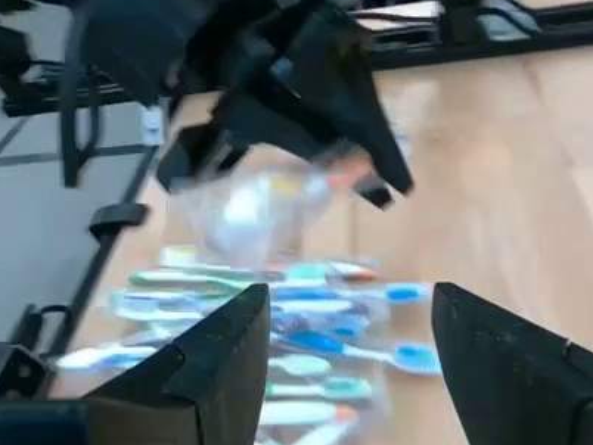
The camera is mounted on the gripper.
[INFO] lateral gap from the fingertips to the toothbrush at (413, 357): 6 centimetres to the right.
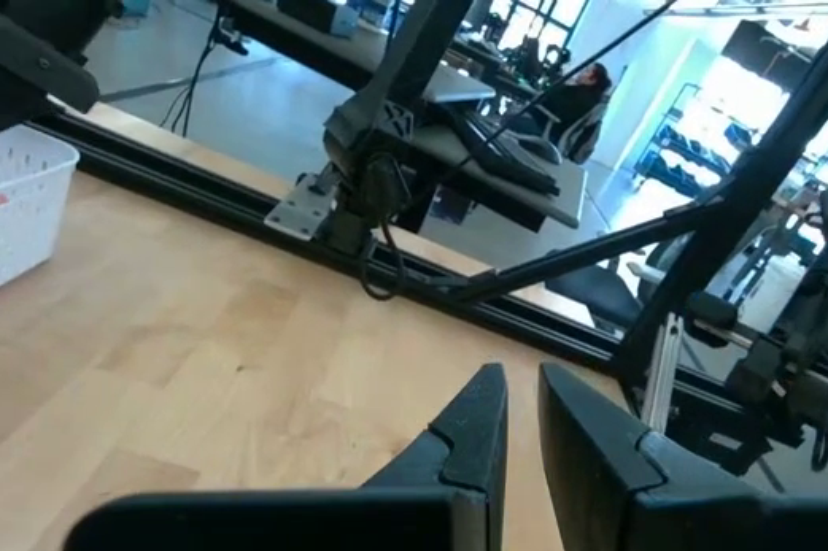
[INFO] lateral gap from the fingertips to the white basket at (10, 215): 29 centimetres to the left.
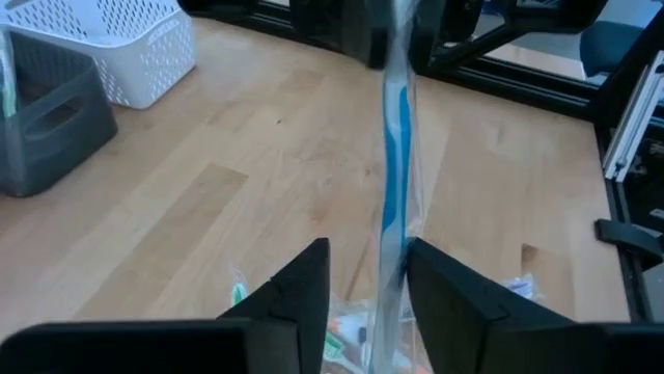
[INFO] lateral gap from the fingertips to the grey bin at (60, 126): 27 centimetres to the left.
